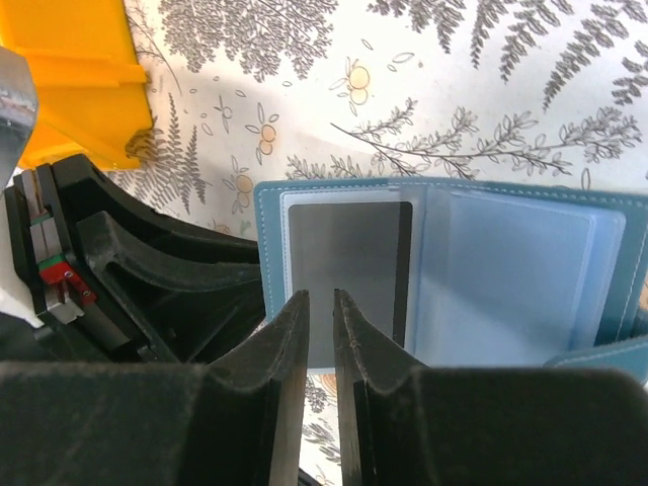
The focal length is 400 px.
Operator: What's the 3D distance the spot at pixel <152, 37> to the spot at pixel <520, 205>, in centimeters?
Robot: Approximately 23.2 cm
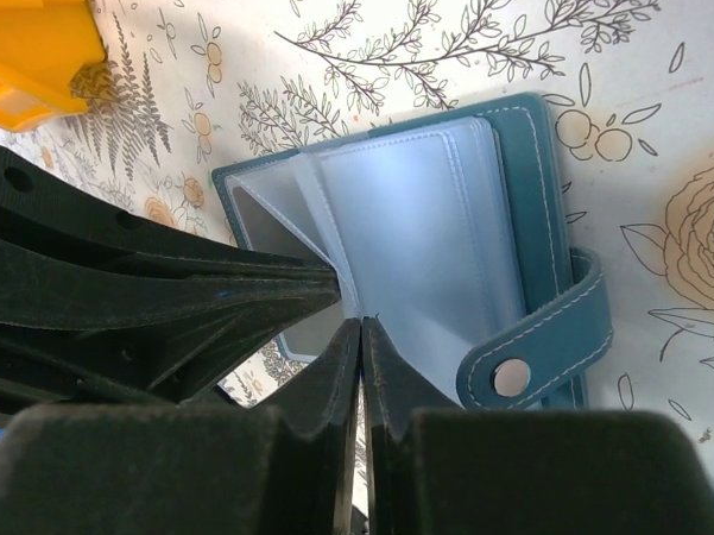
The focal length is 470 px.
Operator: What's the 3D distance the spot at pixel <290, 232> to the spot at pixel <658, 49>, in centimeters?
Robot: Approximately 13.9 cm
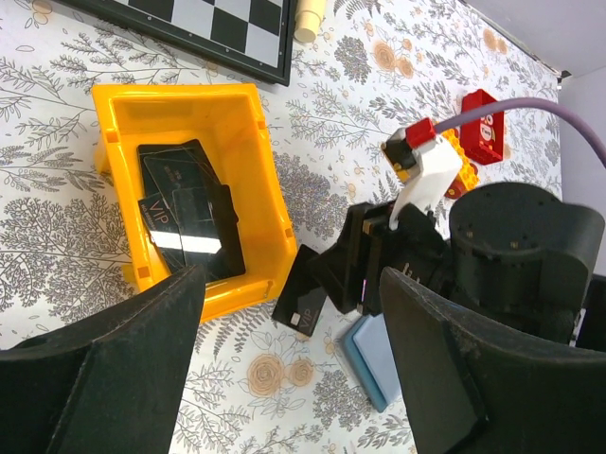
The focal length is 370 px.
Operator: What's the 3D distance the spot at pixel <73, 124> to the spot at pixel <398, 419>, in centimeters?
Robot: Approximately 45.8 cm
